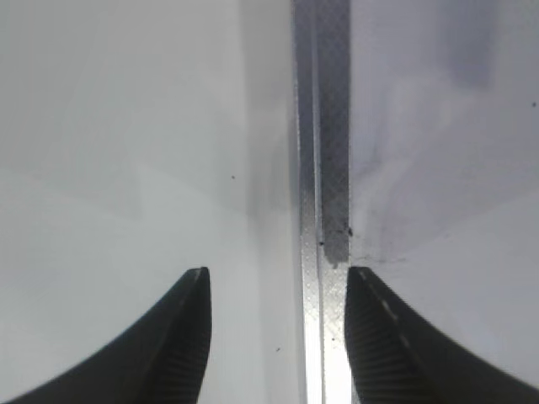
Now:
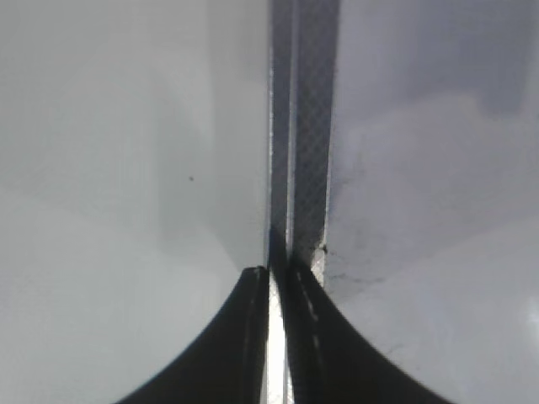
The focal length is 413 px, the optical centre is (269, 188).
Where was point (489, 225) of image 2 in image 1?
[496, 206]
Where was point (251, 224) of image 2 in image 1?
[286, 214]
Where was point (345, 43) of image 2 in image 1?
[356, 57]
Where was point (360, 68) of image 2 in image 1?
[370, 77]
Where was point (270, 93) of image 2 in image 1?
[297, 101]
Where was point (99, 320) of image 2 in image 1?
hidden
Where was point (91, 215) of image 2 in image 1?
[154, 212]
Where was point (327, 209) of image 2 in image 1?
[350, 197]
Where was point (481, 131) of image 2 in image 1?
[479, 123]
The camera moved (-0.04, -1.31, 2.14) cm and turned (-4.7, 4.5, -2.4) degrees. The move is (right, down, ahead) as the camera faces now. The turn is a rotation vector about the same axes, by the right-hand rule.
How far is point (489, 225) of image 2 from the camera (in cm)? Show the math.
Same point in image 1: (496, 206)
Lens distortion: small
Without the rotation = (496, 206) rotated by (4.7, -4.5, 2.4) degrees = (455, 181)
Disparity in y = 181 - 225 = -44 px
Pixels from centre = 181 - 188 = -7 px
Depth = (focal length * move down - pixels from centre * move ahead) / disparity = (413 * (-1.31) - (-7) * 2.14) / (-44) = (-541.03 - (-14.98)) / (-44) = -526.05 / (-44) = 12.0 cm
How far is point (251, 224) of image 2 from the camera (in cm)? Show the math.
Same point in image 1: (286, 214)
Lens distortion: small
Without the rotation = (286, 214) rotated by (4.7, -4.5, 2.4) degrees = (253, 180)
Disparity in y = 180 - 224 = -44 px
Pixels from centre = 180 - 188 = -8 px
Depth = (focal length * move down - pixels from centre * move ahead) / disparity = (413 * (-1.31) - (-8) * 2.14) / (-44) = (-541.03 - (-17.12)) / (-44) = -523.91 / (-44) = 11.9 cm
